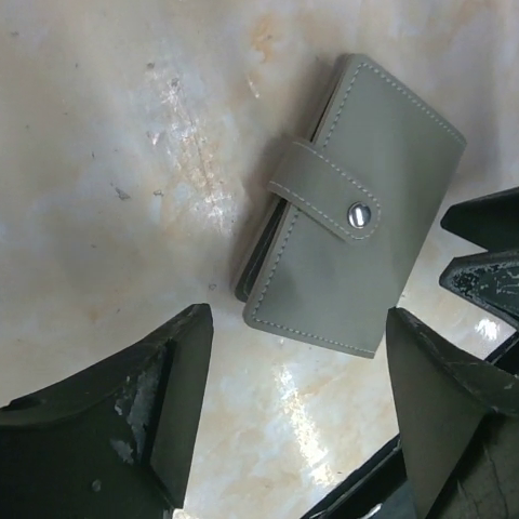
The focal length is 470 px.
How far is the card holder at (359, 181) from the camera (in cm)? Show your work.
Actual size ≈ 10.3 cm
Edges: (290, 338), (403, 85)
Apparent size = √((403 − 290)² + (338 − 85)²) = 277 px
Distance from the camera = focal length × actual size / apparent size = 470 × 10.3 / 277 = 17.5 cm
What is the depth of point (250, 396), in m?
0.19
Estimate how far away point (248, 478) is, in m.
0.20
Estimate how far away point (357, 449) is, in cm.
24.0
